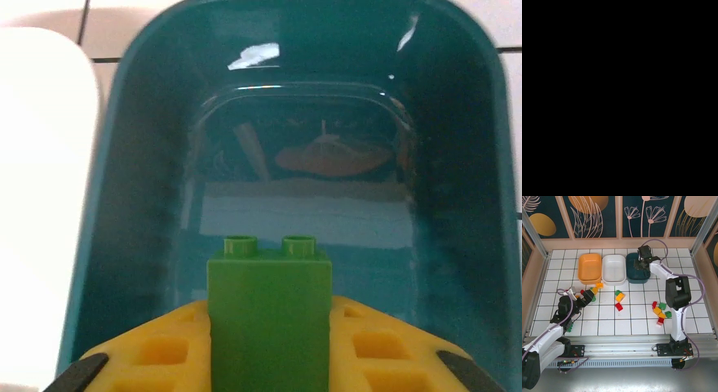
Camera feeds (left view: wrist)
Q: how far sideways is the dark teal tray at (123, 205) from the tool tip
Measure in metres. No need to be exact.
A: Should be 0.07 metres to the left.
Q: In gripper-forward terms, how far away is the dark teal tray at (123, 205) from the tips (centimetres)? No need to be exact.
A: 7 centimetres along the approach axis.
